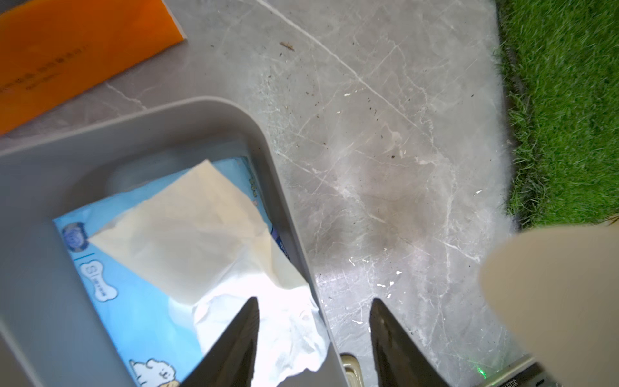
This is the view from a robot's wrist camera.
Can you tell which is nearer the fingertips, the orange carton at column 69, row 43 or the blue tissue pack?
the blue tissue pack
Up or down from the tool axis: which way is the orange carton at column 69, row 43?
up
